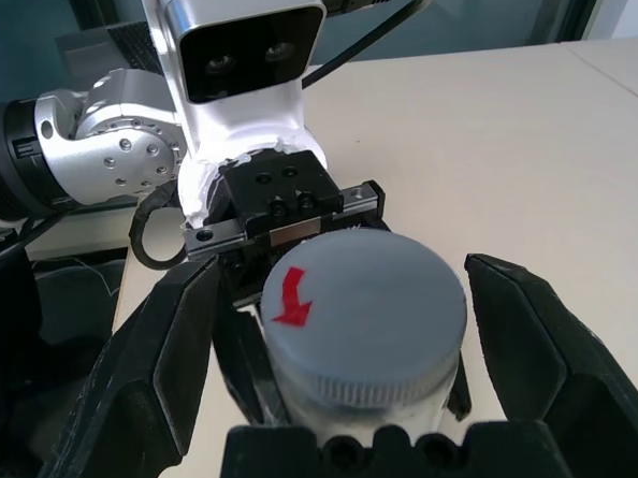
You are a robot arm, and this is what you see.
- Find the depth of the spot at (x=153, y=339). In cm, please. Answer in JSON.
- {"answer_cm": 8.4}
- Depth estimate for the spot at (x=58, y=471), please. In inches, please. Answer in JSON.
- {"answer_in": 2.4}
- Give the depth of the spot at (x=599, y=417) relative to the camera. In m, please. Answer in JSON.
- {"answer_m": 0.072}
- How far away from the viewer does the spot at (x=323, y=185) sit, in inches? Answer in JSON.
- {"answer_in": 6.7}
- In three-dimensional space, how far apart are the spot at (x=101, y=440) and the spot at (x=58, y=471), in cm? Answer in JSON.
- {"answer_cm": 0.7}
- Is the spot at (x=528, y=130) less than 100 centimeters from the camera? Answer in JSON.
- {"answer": true}
